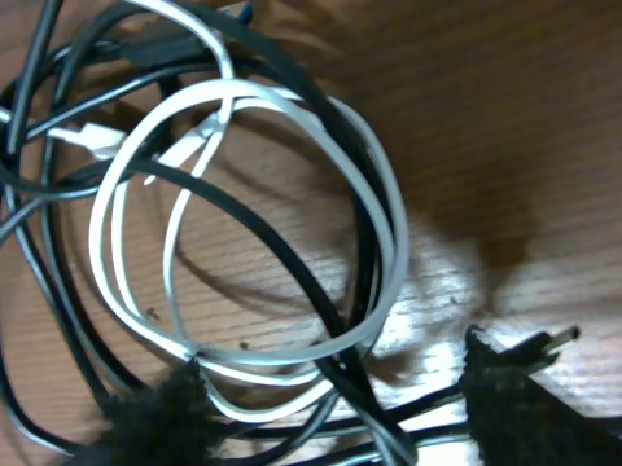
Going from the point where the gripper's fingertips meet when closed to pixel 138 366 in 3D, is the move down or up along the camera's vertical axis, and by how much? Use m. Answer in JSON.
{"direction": "down", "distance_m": 0.020}

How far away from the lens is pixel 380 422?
0.11 m

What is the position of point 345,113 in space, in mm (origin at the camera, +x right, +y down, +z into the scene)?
(10, -33, 116)

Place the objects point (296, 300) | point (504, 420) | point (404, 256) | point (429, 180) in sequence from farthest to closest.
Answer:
1. point (296, 300)
2. point (429, 180)
3. point (404, 256)
4. point (504, 420)

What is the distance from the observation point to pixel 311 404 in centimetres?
14.1

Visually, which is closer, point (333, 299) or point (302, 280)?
point (302, 280)

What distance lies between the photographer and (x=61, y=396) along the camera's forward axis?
0.624 feet

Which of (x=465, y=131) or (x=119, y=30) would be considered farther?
(x=119, y=30)

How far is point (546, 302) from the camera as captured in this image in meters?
0.12

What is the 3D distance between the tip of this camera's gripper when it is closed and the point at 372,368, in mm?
49

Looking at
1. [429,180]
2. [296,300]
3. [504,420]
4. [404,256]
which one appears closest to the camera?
[504,420]

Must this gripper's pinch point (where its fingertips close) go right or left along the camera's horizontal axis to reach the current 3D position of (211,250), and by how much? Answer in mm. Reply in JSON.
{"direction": "left", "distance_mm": 37}

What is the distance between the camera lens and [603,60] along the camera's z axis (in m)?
0.10

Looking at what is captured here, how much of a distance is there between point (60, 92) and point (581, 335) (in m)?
0.18

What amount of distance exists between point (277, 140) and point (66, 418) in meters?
0.16

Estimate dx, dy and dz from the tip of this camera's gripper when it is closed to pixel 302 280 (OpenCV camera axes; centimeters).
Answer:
(-0.5, -2.2, 1.7)

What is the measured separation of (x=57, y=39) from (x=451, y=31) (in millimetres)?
133

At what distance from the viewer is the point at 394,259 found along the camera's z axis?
0.10 m

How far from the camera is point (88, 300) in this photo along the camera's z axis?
0.17 m

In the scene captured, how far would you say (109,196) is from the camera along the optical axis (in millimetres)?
126

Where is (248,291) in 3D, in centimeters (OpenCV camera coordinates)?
(-2.2, 2.1, 14.8)

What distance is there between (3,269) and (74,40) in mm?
107

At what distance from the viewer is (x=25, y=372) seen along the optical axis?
0.19m

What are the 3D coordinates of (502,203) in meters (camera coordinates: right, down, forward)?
(0.054, -0.008, 0.116)

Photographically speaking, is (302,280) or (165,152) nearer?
(302,280)

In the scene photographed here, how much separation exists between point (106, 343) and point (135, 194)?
66 millimetres

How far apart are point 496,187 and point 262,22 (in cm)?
8.4
